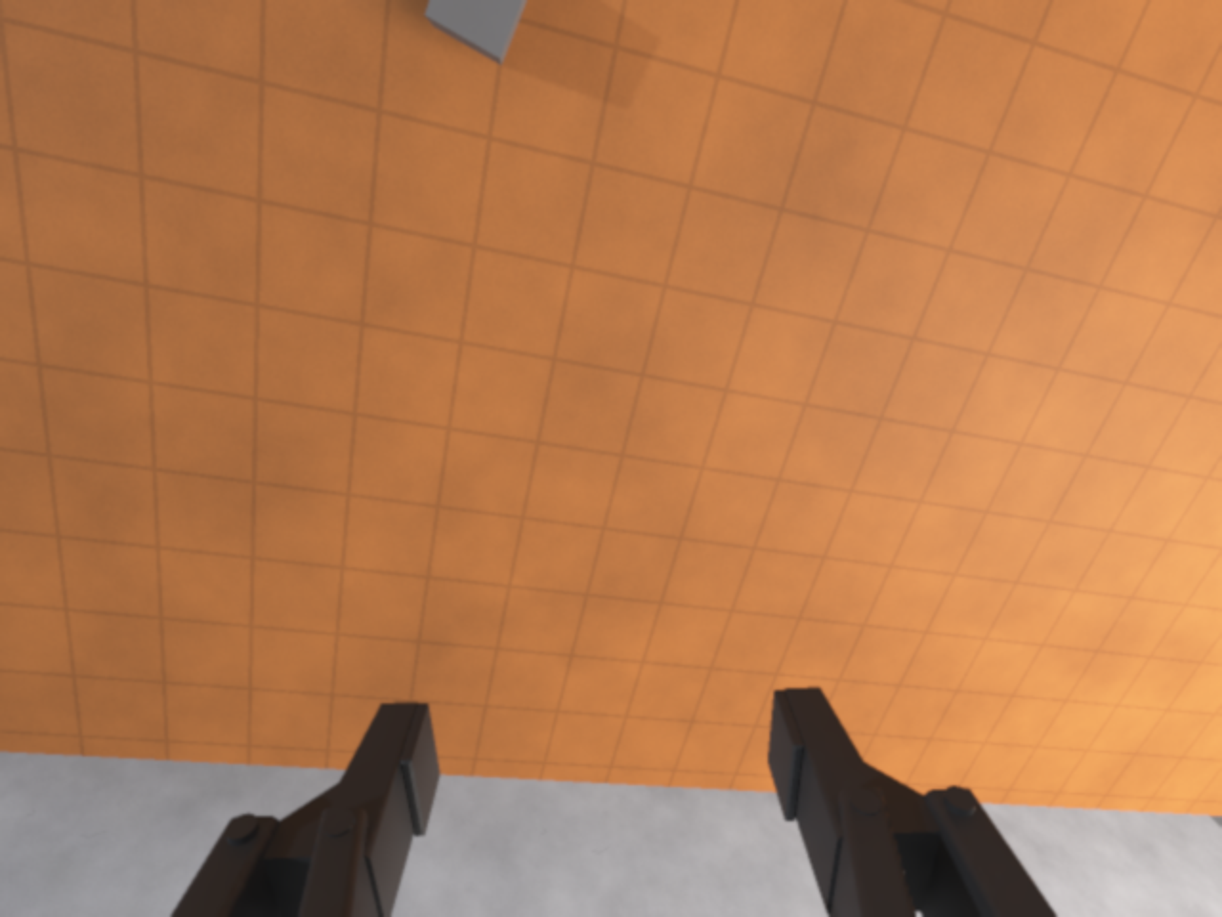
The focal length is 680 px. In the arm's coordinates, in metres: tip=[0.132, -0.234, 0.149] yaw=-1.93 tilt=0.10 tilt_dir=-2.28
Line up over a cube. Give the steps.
Cube: at (478, 23)
Where the gripper would land: (563, 461)
Error right in the image ≈ -0.016 m
Error up in the image ≈ 0.135 m
Image right, in the arm's axes = (cos(yaw), sin(yaw)) = (cos(-1.93), sin(-1.93)) = (-0.352, -0.936)
Image up, in the arm's axes = (-sin(yaw), cos(yaw)) = (0.936, -0.352)
Move = error right × image right + error up × image up = -0.016 × (-0.352, -0.936) + 0.135 × (0.936, -0.352) = (0.132, -0.033) m
Target = tip + move = (0.132, -0.234) + (0.132, -0.033) = (0.264, -0.267) m
Length of the move = √(0.132² + (-0.033)²) = 0.136 m
Already lined up (within 0.02 m)? 0.136 ≥ 0.02, so no
